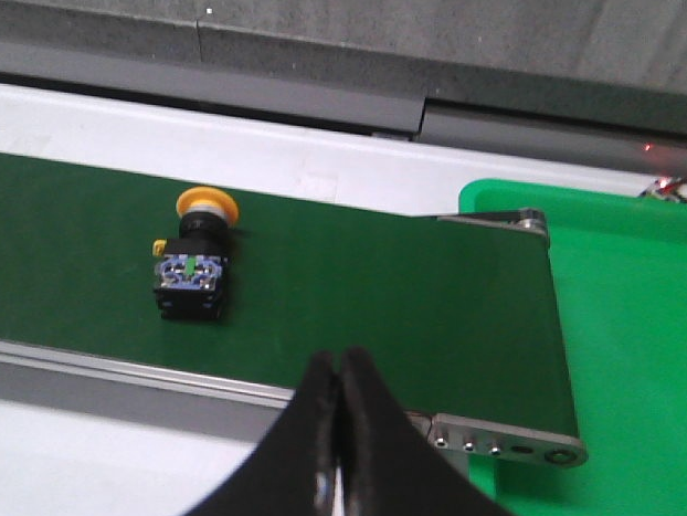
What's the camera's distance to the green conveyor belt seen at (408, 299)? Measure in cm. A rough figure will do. approx. 34cm
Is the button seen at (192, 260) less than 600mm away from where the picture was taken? yes
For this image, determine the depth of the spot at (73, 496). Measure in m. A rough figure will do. approx. 0.31m
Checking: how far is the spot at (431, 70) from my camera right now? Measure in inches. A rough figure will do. approx. 20in
